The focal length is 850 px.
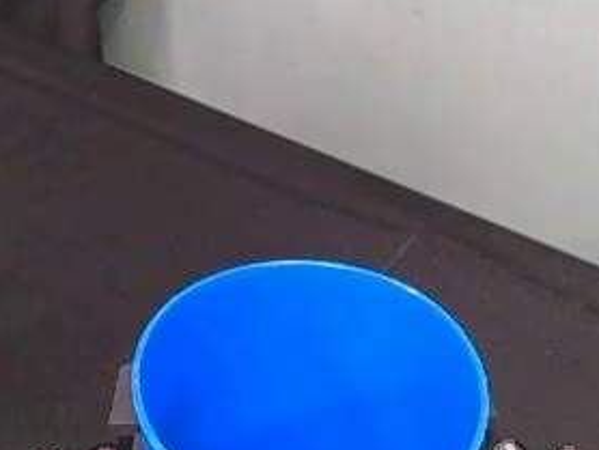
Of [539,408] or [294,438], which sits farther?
[539,408]

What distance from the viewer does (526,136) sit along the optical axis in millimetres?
754

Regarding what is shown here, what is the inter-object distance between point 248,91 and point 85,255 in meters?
0.58

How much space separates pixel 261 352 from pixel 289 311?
0.01m

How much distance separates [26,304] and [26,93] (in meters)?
0.26

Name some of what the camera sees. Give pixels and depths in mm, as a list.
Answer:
- blue cup [311, 405]: 190 mm

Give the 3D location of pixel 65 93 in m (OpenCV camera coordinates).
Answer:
(-0.175, -0.098, 0.622)

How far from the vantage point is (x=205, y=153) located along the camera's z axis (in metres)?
0.54

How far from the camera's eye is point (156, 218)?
48.1 centimetres

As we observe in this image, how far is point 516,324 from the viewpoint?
40.2 cm

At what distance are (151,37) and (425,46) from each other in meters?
0.44

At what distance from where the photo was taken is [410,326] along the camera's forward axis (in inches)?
6.96

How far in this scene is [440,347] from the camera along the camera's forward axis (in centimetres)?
17.2

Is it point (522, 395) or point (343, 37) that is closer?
point (522, 395)

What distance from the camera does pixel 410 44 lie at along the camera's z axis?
80.1cm

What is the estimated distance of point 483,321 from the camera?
0.40 meters

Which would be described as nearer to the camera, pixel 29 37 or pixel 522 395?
pixel 522 395

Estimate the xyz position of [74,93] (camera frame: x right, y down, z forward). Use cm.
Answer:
(-16.8, -9.8, 62.1)
